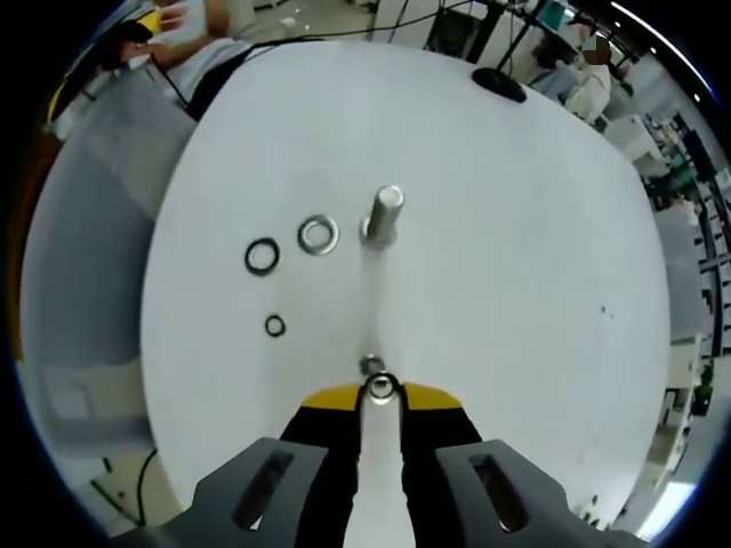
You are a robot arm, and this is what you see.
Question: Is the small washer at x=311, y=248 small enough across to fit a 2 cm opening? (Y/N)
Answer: N

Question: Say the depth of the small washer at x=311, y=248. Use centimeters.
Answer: 19.8

